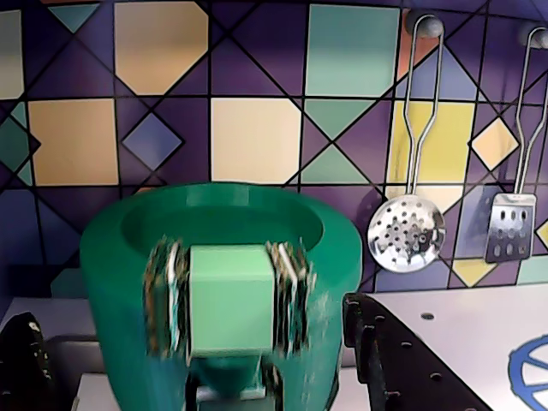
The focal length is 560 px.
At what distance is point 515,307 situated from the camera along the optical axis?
386 mm

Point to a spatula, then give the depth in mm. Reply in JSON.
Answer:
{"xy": [511, 226], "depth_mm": 373}

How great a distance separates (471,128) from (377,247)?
97mm

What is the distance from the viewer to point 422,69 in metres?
0.332

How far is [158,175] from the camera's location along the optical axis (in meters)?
0.334

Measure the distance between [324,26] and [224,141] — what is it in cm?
8.8

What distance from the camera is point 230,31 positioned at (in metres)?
0.307

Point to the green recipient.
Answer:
[128, 283]

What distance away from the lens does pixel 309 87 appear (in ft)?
1.069

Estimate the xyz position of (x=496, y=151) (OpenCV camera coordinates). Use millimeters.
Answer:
(133, -34, 363)

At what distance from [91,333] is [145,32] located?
0.584 ft

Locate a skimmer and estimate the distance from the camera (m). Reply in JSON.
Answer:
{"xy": [406, 232], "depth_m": 0.358}

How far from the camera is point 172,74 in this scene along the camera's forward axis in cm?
31.2

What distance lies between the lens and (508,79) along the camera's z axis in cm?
34.4

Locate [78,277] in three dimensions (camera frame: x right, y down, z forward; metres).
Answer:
(-0.139, 0.048, 0.355)

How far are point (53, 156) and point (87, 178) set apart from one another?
0.077 feet

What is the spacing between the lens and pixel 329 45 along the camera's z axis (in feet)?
1.042
